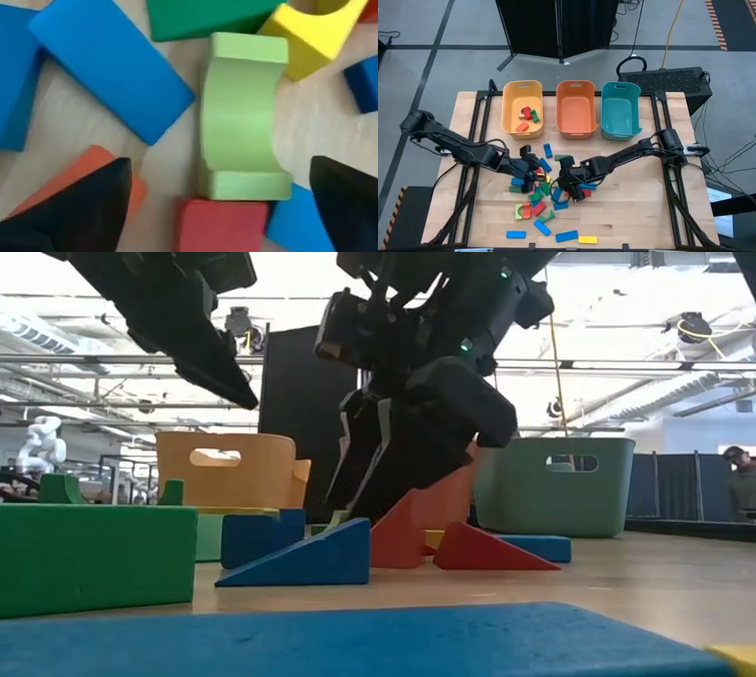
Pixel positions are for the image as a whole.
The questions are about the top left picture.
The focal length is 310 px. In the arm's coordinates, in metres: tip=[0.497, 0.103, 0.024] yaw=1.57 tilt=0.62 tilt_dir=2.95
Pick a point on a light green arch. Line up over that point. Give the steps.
Light green arch: pixel (243, 116)
Going straight down, the gripper lands at: (221, 169)
Error right in the image ≈ 0.013 m
Error up in the image ≈ 0.022 m
Image right, in the arm's axes = (cos(yaw), sin(yaw)) = (cos(1.57), sin(1.57)) = (0.001, 1.000)
Image up, in the arm's axes = (-sin(yaw), cos(yaw)) = (-1.000, 0.001)
Move = error right × image right + error up × image up = 0.013 × (0.001, 1.000) + 0.022 × (-1.000, 0.001) = (-0.022, 0.013) m
New position = tip + move = (0.497, 0.103) + (-0.022, 0.013) = (0.475, 0.116) m
Distance to move = √((-0.022)² + 0.013²) = 0.026 m
Already lined up (within 0.02 m)? 0.026 ≥ 0.02, so no
